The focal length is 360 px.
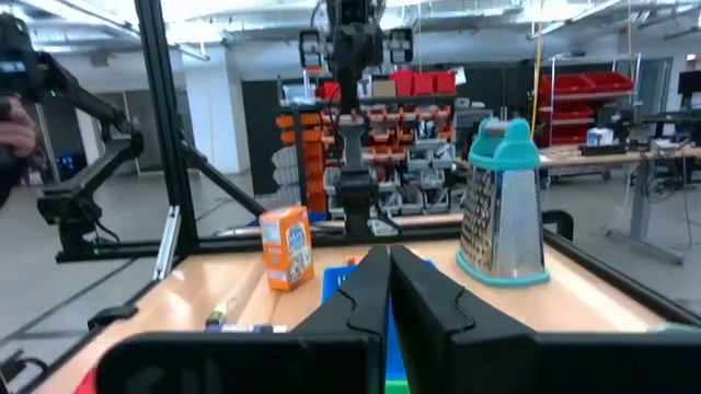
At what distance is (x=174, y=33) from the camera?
4.774 m

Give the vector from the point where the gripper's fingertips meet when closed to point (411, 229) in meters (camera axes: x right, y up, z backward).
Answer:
(0.117, -0.048, -0.663)

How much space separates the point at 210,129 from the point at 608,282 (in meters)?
5.518

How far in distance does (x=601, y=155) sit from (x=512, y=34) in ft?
10.669

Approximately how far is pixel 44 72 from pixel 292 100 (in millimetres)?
2232

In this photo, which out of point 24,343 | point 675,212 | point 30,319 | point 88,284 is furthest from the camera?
point 675,212

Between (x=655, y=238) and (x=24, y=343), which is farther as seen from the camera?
(x=655, y=238)

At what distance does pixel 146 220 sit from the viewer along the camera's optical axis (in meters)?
3.714

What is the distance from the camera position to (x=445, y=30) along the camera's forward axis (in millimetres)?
4788

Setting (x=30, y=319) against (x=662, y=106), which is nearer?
(x=30, y=319)

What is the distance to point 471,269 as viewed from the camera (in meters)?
0.575

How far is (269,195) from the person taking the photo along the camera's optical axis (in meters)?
4.562

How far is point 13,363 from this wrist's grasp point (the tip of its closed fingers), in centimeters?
46.8

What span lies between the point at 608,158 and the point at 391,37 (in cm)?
228.0

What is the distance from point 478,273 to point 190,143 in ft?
1.933

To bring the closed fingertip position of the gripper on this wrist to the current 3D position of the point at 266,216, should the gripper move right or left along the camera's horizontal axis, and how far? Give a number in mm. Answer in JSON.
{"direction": "left", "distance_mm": 143}

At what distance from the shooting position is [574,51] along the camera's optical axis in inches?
188.01

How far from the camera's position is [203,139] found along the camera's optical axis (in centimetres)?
532.1

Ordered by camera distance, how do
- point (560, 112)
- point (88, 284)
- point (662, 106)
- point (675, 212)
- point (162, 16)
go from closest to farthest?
point (162, 16) → point (88, 284) → point (675, 212) → point (560, 112) → point (662, 106)

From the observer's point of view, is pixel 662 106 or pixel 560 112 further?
pixel 662 106

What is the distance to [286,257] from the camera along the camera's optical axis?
0.546 metres

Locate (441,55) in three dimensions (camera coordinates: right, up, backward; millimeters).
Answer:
(1245, 2008, -4921)

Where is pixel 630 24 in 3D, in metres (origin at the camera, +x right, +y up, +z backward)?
(3.548, 2.229, -4.469)

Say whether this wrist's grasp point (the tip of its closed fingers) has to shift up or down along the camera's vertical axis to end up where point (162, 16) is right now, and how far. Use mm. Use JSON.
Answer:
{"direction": "up", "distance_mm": 360}

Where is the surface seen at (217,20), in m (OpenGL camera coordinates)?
(-1.842, 2.427, -4.762)

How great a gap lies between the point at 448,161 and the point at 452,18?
3.350m

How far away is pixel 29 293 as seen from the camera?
2610 millimetres
